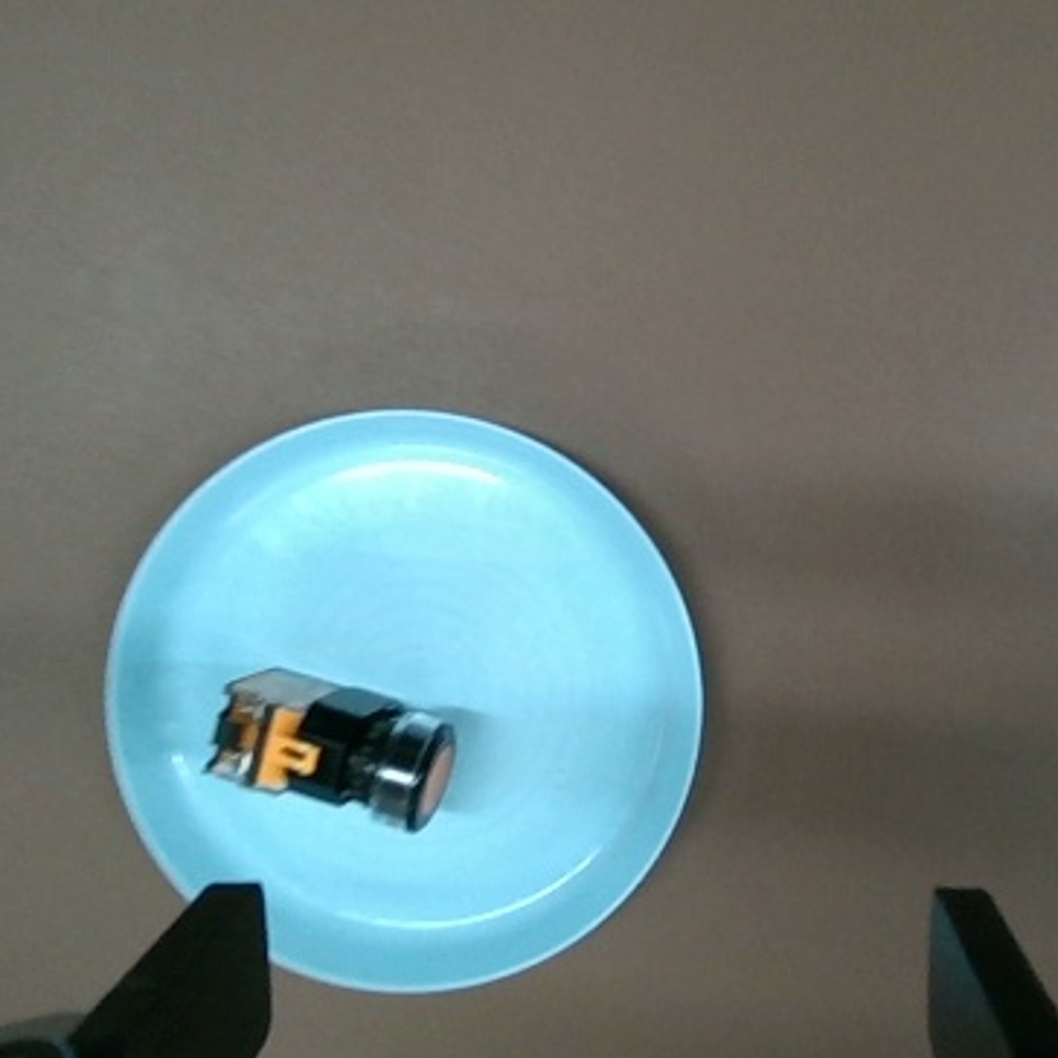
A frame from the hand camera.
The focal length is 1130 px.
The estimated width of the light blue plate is 0.186 m.
